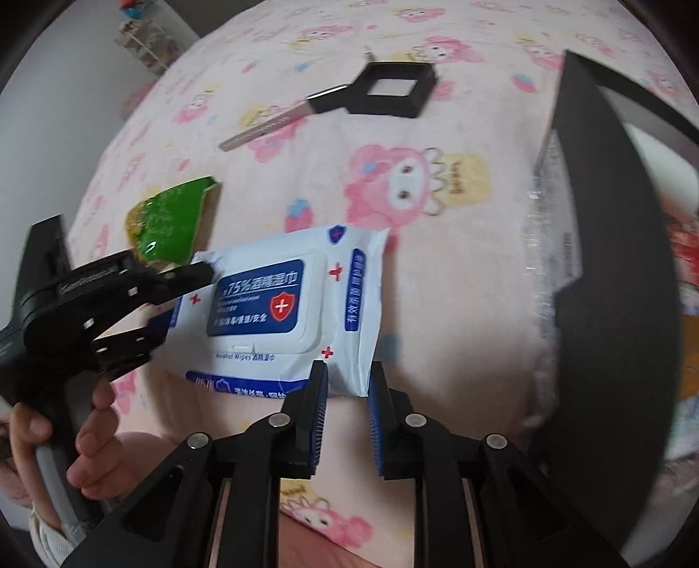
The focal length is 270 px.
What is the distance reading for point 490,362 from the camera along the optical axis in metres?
0.125

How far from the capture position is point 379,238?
0.135 meters

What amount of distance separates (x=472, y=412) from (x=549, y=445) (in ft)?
0.157

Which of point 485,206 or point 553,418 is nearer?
point 553,418

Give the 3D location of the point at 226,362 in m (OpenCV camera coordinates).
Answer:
(-0.069, 0.038, 0.143)

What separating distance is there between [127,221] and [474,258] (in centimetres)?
29.4

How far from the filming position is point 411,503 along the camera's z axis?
0.409ft

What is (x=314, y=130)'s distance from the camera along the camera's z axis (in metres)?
0.208

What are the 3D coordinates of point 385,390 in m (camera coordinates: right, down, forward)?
(0.015, 0.035, 0.097)

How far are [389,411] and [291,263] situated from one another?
9.5cm

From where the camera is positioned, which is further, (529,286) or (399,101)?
(399,101)

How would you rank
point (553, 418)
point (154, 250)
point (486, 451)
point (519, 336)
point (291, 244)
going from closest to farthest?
point (486, 451)
point (553, 418)
point (519, 336)
point (291, 244)
point (154, 250)

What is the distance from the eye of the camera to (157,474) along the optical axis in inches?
1.86

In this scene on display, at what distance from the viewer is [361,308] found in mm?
126

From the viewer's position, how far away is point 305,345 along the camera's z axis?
0.420 ft

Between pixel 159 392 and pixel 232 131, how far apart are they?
11.34 inches

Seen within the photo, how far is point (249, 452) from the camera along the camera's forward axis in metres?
0.061

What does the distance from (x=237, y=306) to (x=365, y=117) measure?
184 mm

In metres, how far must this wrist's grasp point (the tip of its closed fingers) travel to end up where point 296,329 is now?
0.033

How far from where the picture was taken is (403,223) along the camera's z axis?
156 millimetres

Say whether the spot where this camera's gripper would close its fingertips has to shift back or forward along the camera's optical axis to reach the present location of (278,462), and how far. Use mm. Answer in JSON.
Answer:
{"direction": "back", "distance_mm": 64}

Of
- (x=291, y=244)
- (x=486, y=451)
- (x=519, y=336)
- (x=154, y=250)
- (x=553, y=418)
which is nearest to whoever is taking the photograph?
(x=486, y=451)

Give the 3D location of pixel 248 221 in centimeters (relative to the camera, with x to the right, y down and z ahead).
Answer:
(-7.9, -6.3, 20.2)

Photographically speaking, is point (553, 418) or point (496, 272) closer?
point (553, 418)

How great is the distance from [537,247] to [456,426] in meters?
0.113

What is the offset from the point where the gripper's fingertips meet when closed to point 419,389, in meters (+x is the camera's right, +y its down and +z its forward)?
(0.038, 0.012, 0.005)

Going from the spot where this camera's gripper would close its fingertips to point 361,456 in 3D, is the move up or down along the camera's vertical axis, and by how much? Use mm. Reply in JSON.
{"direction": "down", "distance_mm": 57}
